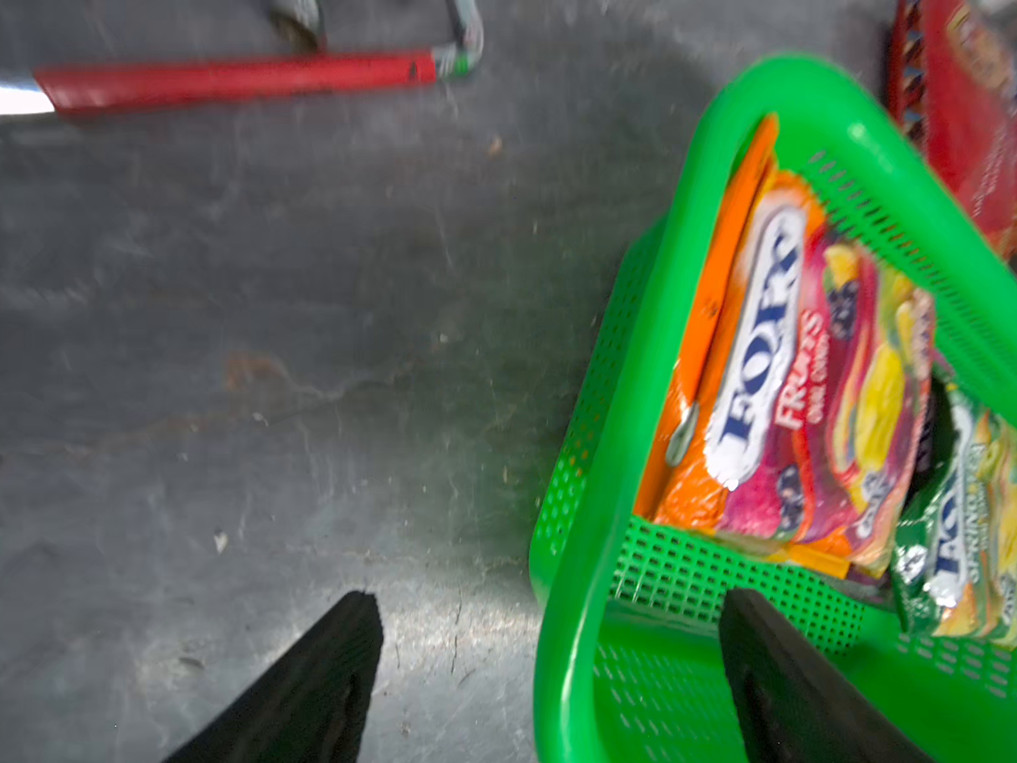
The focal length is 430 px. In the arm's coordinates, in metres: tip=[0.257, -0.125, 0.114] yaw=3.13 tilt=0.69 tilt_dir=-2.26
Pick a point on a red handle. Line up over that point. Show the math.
Red handle: at (235, 76)
Spot straight below the gripper: (432, 510)
Offset right in the picture ≈ -0.075 m
Offset up in the picture ≈ 0.155 m
Picture right, in the arm's axes = (cos(yaw), sin(yaw)) = (cos(3.13), sin(3.13)) = (-1.000, 0.012)
Picture up, in the arm's axes = (-sin(yaw), cos(yaw)) = (-0.012, -1.000)
Move = offset right × picture right + offset up × picture up = -0.075 × (-1.000, 0.012) + 0.155 × (-0.012, -1.000) = (0.073, -0.156) m
New position = tip + move = (0.257, -0.125) + (0.073, -0.156) = (0.330, -0.281) m
Distance to move = √(0.073² + (-0.156)²) = 0.172 m
Lined up already (within 0.02 m)? 0.172 ≥ 0.02, so no
